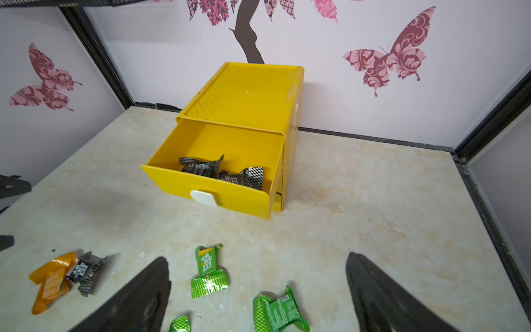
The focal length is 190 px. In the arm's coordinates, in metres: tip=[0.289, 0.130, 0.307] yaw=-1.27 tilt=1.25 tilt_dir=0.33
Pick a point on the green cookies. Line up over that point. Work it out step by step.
Green cookies: pixel (277, 311)
Going straight down, the gripper lands at: (274, 330)
Error right in the image ≈ 0.006 m
Error up in the image ≈ 0.020 m
Image right, in the arm's axes = (cos(yaw), sin(yaw)) = (cos(-1.27), sin(-1.27)) = (0.296, -0.955)
Image up, in the arm's axes = (-sin(yaw), cos(yaw)) = (0.955, 0.296)
Move = error right × image right + error up × image up = 0.006 × (0.296, -0.955) + 0.020 × (0.955, 0.296) = (0.021, 0.000) m
Goal = tip + move = (0.289, 0.130) + (0.021, 0.000) = (0.310, 0.130) m
Distance to move = √(0.021² + 0.000²) = 0.021 m
Lined up before the move (within 0.02 m)? 0.021 ≥ 0.02, so no
